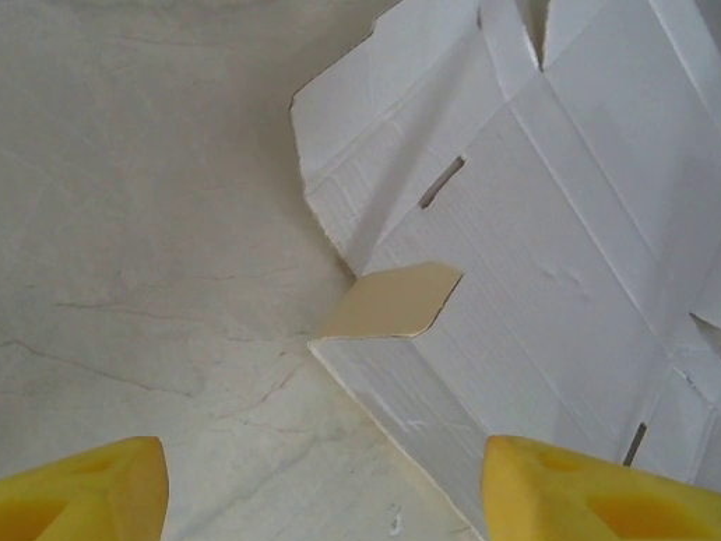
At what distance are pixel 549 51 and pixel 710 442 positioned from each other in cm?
27.4

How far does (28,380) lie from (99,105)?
94 mm

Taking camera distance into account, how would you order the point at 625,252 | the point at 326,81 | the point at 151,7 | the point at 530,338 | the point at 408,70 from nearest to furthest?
the point at 151,7
the point at 326,81
the point at 408,70
the point at 530,338
the point at 625,252

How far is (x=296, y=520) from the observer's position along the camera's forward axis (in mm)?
207

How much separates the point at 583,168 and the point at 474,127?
89 millimetres

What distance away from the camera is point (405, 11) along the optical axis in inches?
9.41

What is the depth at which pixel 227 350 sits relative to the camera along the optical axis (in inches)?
7.83

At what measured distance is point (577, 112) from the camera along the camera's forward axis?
33.6 cm

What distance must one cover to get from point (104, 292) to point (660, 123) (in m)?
0.375

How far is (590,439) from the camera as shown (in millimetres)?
309

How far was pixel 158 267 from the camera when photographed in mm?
188

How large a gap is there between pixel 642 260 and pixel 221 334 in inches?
10.96

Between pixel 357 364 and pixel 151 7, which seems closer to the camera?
pixel 151 7

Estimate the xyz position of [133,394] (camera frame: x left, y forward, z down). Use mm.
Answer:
(76, 179, 42)

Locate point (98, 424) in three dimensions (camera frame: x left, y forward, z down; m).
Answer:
(0.085, 0.172, 0.050)

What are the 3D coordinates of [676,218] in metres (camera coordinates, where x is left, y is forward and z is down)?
(-0.214, 0.386, -0.035)

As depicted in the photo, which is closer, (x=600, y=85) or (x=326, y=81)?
(x=326, y=81)

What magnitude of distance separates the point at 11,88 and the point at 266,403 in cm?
13.9

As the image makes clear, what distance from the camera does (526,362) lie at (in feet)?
0.941

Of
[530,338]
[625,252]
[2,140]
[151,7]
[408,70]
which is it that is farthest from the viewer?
[625,252]

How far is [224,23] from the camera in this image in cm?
21.2

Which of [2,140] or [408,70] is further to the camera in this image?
[408,70]

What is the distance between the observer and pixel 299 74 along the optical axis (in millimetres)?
229
